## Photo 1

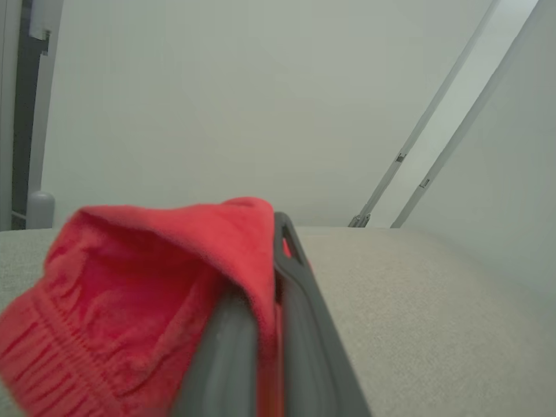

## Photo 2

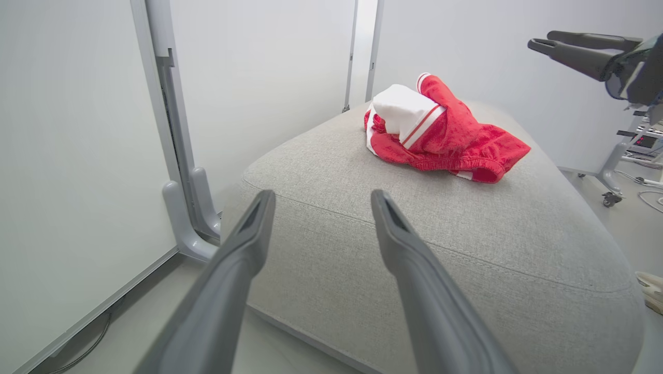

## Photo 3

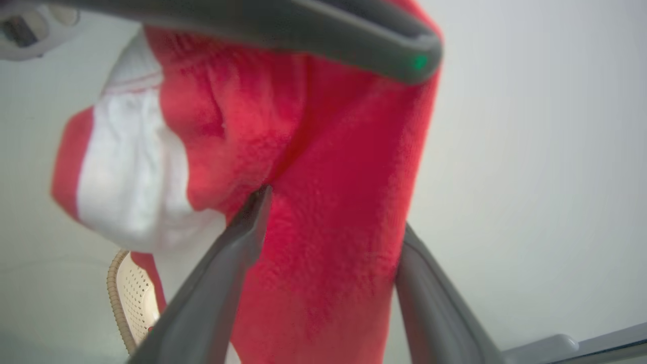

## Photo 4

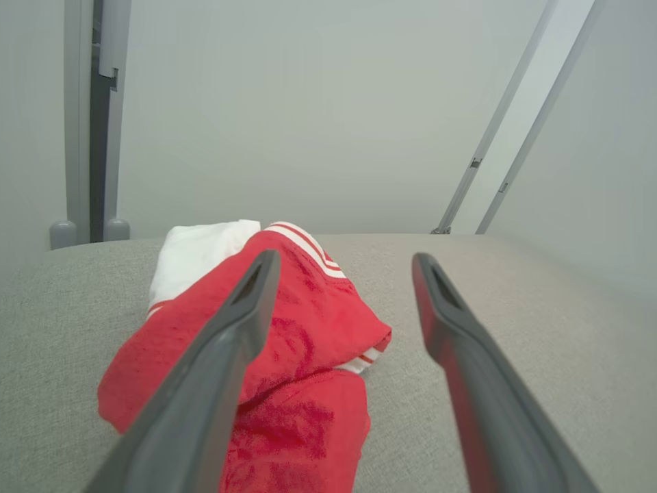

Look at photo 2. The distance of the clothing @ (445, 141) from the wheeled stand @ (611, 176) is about 144 centimeters.
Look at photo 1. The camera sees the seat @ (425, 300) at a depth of 42 centimeters.
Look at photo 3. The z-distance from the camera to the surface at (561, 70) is 33 centimeters.
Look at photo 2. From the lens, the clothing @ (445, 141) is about 31 centimeters away.
